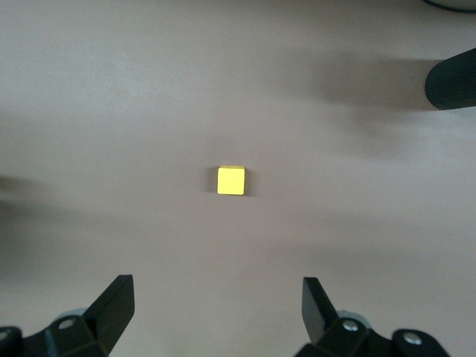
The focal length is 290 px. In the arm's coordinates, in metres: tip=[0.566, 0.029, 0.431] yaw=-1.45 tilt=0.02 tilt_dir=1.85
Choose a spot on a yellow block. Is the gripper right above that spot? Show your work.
Yellow block: pixel (230, 175)
Spot straight below the gripper: (237, 187)
Offset right in the image ≈ -0.011 m
Offset up in the image ≈ 0.023 m
Image right, in the arm's axes = (cos(yaw), sin(yaw)) = (cos(-1.45), sin(-1.45)) = (0.121, -0.993)
Image up, in the arm's axes = (-sin(yaw), cos(yaw)) = (0.993, 0.121)
Move = offset right × image right + offset up × image up = -0.011 × (0.121, -0.993) + 0.023 × (0.993, 0.121) = (0.022, 0.014) m
Target = tip + move = (0.566, 0.029) + (0.022, 0.014) = (0.588, 0.043) m
Distance to move = √(0.022² + 0.014²) = 0.026 m
Lined up (within 0.02 m)? 0.026 ≥ 0.02, so no
